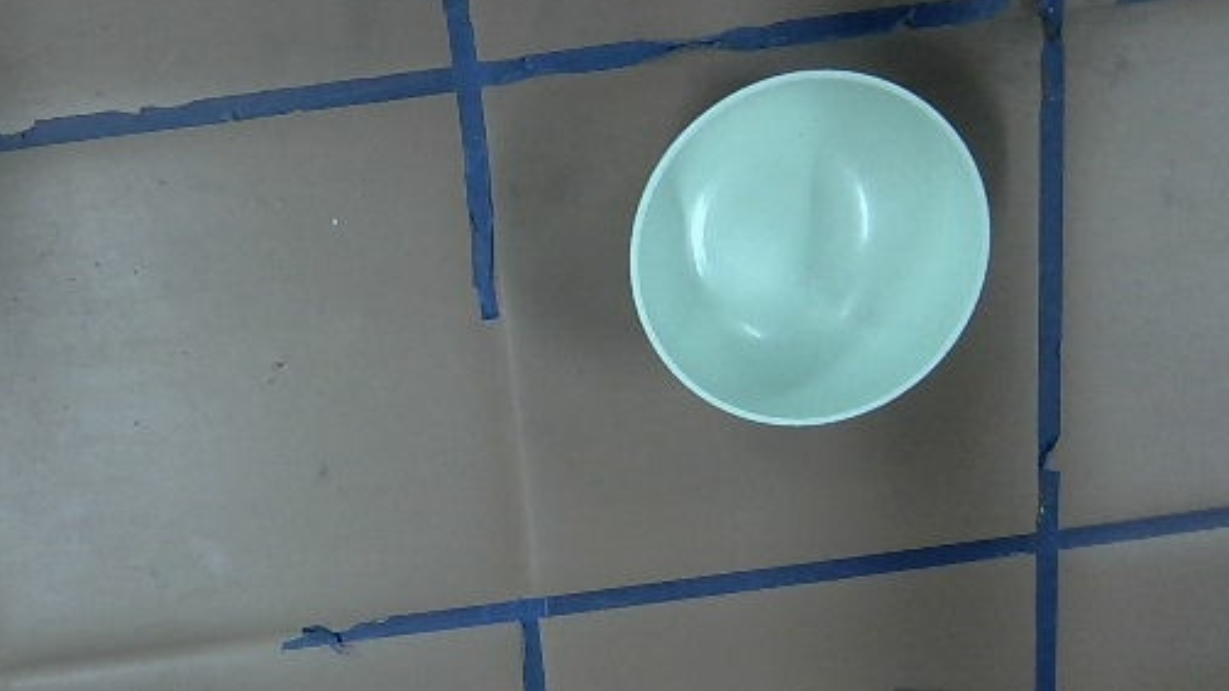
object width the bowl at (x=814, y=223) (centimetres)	13
